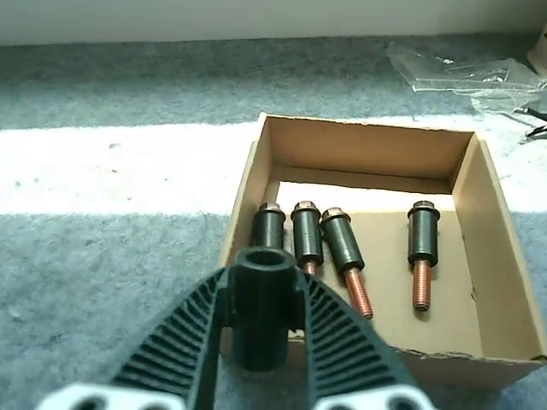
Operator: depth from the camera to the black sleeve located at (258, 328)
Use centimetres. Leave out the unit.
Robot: 11.1
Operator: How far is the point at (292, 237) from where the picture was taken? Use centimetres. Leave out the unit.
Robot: 26.1
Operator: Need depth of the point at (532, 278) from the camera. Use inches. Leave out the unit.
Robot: 9.6
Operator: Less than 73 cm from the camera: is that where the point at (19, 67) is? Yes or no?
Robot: yes
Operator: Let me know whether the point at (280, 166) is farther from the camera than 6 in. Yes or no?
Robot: yes
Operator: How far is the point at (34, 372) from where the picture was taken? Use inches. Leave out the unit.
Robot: 8.2
